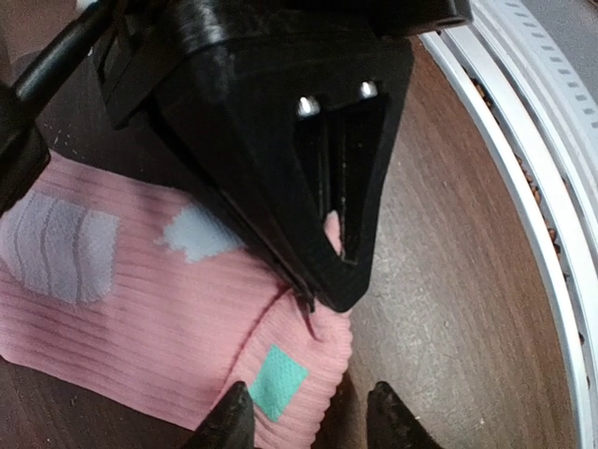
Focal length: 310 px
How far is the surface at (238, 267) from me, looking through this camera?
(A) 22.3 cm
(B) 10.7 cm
B
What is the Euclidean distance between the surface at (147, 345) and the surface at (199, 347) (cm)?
2.1 cm
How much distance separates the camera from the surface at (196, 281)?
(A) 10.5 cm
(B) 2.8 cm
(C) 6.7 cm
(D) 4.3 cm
A
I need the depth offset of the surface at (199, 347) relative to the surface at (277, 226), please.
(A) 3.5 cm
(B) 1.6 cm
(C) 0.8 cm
A
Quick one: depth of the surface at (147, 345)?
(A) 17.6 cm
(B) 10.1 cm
B
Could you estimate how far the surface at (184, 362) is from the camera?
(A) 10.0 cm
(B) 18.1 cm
A
